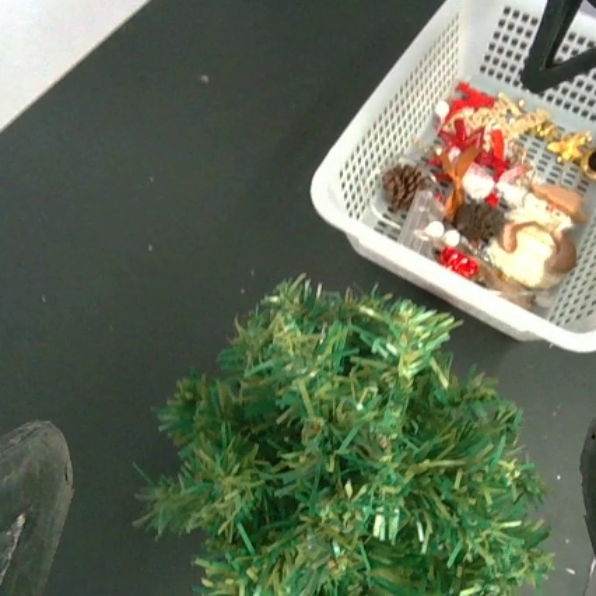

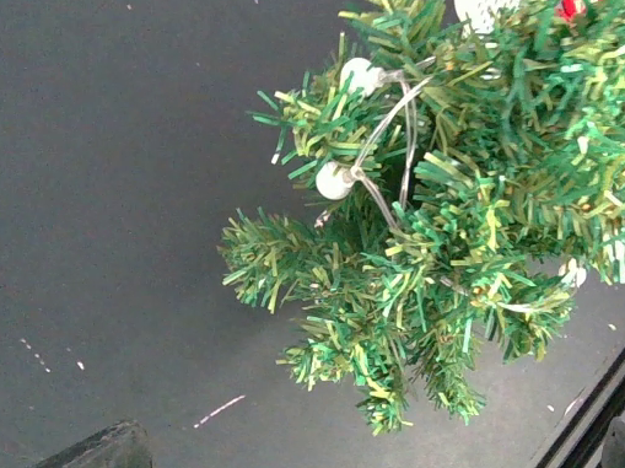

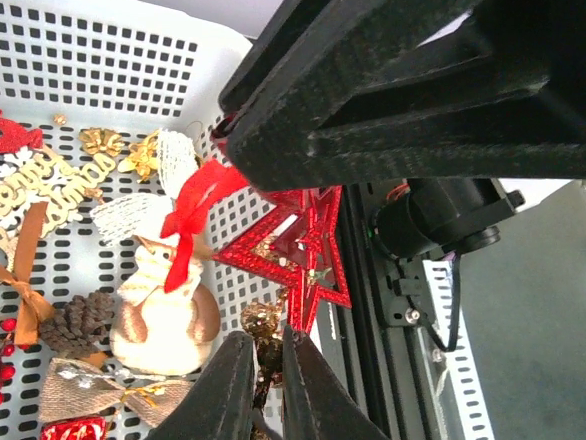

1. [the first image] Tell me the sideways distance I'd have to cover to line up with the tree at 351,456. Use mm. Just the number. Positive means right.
+7
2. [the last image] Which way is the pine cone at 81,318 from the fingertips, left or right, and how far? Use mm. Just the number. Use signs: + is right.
-124
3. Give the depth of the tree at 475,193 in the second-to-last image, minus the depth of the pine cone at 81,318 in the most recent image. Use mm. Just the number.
-72
